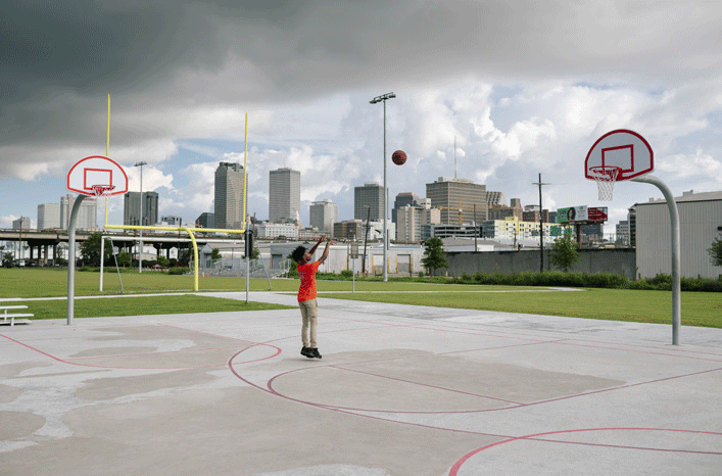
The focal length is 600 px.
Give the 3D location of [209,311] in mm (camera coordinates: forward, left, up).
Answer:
(22938, 5817, -2810)

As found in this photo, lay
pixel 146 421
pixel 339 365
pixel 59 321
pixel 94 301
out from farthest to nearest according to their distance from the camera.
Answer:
1. pixel 94 301
2. pixel 59 321
3. pixel 339 365
4. pixel 146 421

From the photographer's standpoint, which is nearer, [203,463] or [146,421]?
[203,463]

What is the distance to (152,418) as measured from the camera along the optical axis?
7.02 meters

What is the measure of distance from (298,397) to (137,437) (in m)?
2.47

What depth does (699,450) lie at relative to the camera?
5.95m

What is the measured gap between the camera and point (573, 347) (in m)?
13.4

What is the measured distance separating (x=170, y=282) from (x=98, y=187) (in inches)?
1450

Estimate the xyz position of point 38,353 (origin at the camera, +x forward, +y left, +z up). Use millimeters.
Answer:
(11859, 6421, -2306)

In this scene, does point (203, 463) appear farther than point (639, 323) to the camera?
No

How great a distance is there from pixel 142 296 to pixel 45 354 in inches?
813

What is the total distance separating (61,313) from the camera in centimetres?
2155

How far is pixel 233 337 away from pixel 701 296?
31.3 metres

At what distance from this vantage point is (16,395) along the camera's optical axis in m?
8.13

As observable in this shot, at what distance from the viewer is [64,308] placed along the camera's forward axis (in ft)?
76.7

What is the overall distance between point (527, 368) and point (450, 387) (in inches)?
95.4

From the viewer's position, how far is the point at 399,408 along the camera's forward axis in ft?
25.2

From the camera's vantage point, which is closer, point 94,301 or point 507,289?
point 94,301

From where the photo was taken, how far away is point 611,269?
63.6m

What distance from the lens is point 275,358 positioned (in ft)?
38.3

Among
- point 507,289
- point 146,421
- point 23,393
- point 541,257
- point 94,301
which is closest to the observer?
point 146,421

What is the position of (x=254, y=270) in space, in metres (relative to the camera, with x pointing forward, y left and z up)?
(77.38, 13.79, -4.18)

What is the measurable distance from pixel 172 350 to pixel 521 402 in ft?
24.9
